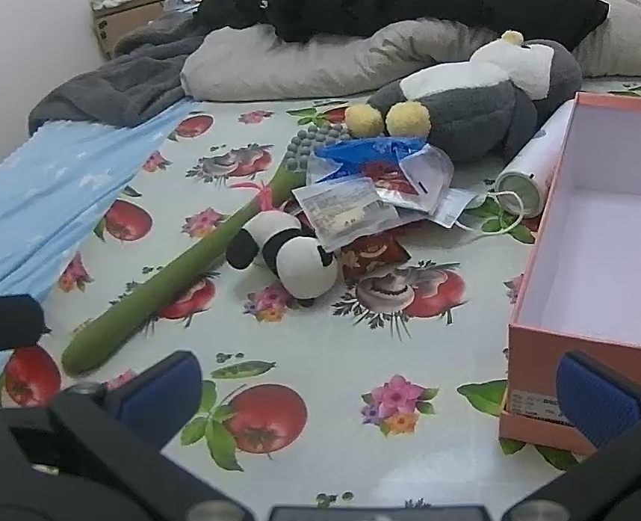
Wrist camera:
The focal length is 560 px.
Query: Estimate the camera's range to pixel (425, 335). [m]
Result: 0.468
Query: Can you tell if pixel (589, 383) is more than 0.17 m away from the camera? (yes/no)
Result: no
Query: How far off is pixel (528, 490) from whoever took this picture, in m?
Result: 0.337
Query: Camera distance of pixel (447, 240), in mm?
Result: 561
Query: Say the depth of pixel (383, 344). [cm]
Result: 47.4
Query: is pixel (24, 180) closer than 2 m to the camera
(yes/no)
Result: yes
